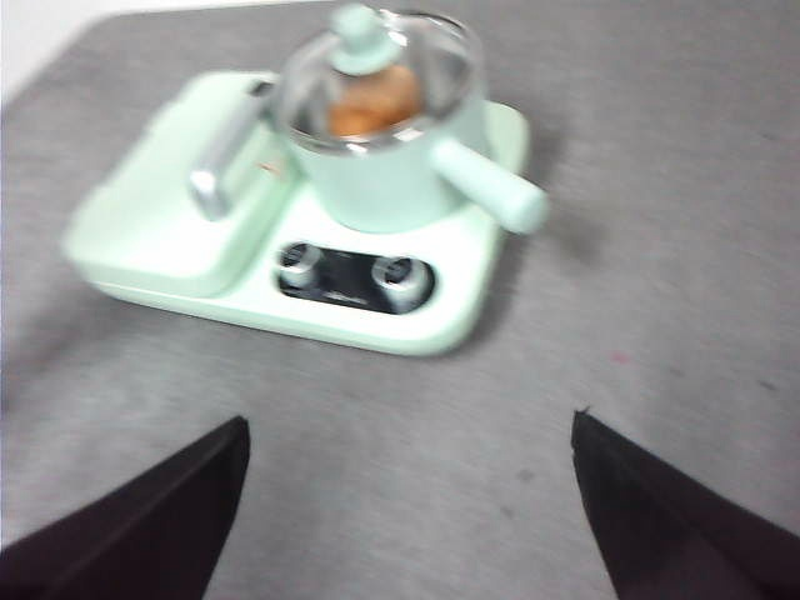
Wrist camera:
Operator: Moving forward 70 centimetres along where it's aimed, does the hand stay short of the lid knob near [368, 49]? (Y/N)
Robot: N
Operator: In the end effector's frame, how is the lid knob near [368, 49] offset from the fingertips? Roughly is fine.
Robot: Move 0.03 metres left, 0.09 metres up and 0.32 metres forward.
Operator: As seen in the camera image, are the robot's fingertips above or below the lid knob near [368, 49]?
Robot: In the camera image, the robot's fingertips are below the lid knob near [368, 49].
